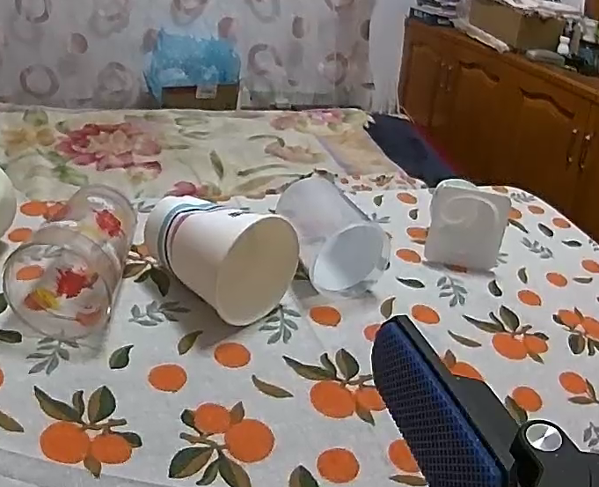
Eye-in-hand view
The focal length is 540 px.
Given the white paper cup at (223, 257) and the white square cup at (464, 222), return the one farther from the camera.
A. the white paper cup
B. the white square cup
B. the white square cup
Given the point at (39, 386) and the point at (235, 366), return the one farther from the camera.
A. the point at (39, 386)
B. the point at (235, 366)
B. the point at (235, 366)
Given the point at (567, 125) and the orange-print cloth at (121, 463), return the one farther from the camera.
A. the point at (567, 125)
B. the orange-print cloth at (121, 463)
A. the point at (567, 125)
